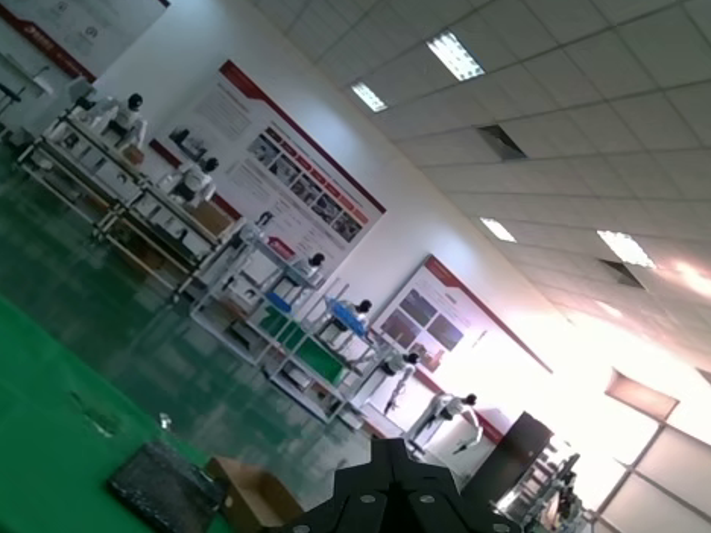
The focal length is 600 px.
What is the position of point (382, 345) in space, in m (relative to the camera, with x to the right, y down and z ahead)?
(0.343, 1.003, 7.681)

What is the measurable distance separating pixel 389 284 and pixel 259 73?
129.79 inches

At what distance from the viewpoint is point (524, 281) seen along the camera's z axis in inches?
350.55

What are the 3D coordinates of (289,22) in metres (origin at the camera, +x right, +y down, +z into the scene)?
(-0.830, -3.075, 7.373)

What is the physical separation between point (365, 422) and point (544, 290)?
139.35 inches

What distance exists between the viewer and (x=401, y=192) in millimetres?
8359

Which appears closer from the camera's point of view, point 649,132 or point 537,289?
point 649,132

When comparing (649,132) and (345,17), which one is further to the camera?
(345,17)

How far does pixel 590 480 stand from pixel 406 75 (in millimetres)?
6271

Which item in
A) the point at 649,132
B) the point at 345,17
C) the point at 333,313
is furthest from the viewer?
the point at 333,313

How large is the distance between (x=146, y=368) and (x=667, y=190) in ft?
14.16

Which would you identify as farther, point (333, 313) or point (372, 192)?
point (372, 192)

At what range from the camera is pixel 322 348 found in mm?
7043

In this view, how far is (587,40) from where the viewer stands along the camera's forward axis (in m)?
4.00

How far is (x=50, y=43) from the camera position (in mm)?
6929

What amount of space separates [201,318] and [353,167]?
9.656 ft

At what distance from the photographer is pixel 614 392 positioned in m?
9.14

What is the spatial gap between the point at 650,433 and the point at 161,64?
8.29m

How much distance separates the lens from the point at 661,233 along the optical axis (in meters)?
5.43

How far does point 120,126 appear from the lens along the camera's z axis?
6.80 meters

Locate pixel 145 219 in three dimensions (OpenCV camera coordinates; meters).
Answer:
(-2.261, -0.511, 6.441)

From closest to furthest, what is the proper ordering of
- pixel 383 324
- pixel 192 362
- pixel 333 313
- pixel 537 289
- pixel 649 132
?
pixel 649 132, pixel 192 362, pixel 333 313, pixel 383 324, pixel 537 289

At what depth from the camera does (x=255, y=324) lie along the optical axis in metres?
6.95
